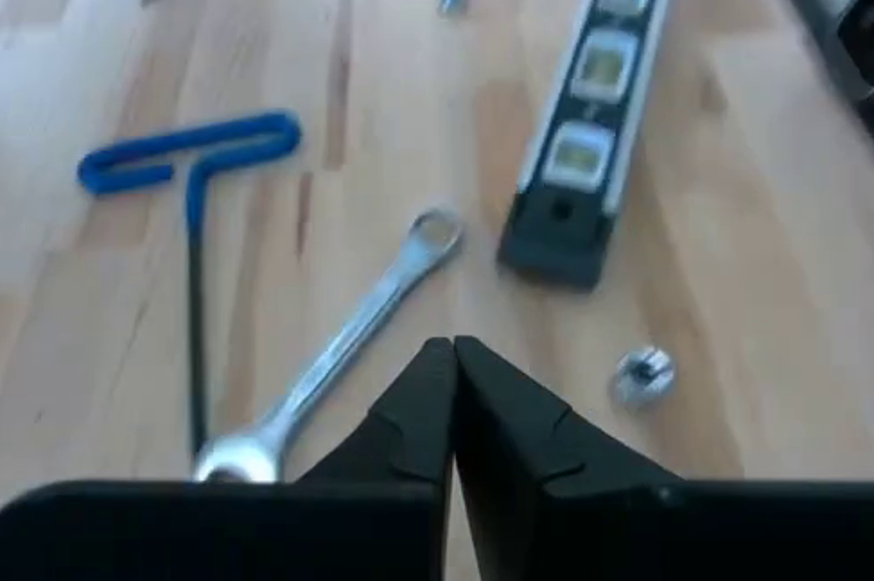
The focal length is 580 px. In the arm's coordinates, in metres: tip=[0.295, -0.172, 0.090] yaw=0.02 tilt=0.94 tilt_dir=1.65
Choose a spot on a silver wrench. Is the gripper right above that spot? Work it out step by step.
Silver wrench: at (347, 339)
Going straight down, the gripper lands at: (456, 485)
Gap right in the image ≈ -0.038 m
Gap up in the image ≈ 0.051 m
Image right, in the arm's axes = (cos(yaw), sin(yaw)) = (cos(0.02), sin(0.02)) = (1.000, 0.020)
Image up, in the arm's axes = (-sin(yaw), cos(yaw)) = (-0.020, 1.000)
Move = gap right * image right + gap up * image up = -0.038 * (1.000, 0.020) + 0.051 * (-0.020, 1.000) = (-0.039, 0.050) m
Goal = tip + move = (0.295, -0.172) + (-0.039, 0.050) = (0.256, -0.122) m
Length of the move = sqrt((-0.039)^2 + 0.050^2) = 0.063 m
Lined up (within 0.02 m)? 0.063 >= 0.02, so no
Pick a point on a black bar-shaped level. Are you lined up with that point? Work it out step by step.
Black bar-shaped level: at (584, 110)
Going straight down, the gripper lands at: (456, 485)
Gap right in the image ≈ 0.063 m
Gap up in the image ≈ 0.153 m
Image right, in the arm's axes = (cos(yaw), sin(yaw)) = (cos(0.02), sin(0.02)) = (1.000, 0.020)
Image up, in the arm's axes = (-sin(yaw), cos(yaw)) = (-0.020, 1.000)
Move = gap right * image right + gap up * image up = 0.063 * (1.000, 0.020) + 0.153 * (-0.020, 1.000) = (0.060, 0.154) m
Goal = tip + move = (0.295, -0.172) + (0.060, 0.154) = (0.355, -0.018) m
Length of the move = sqrt(0.060^2 + 0.154^2) = 0.165 m
Lined up (within 0.02 m)? 0.165 >= 0.02, so no
